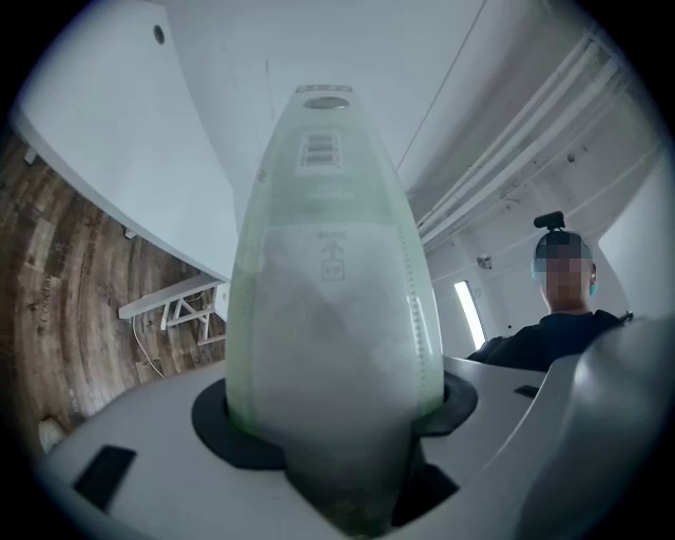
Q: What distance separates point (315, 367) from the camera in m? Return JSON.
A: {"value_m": 0.06}
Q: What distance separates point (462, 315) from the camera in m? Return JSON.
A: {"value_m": 2.09}
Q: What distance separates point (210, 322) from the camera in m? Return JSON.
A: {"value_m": 1.30}
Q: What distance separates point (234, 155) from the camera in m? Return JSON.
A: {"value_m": 0.71}
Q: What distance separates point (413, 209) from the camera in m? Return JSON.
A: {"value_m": 2.16}
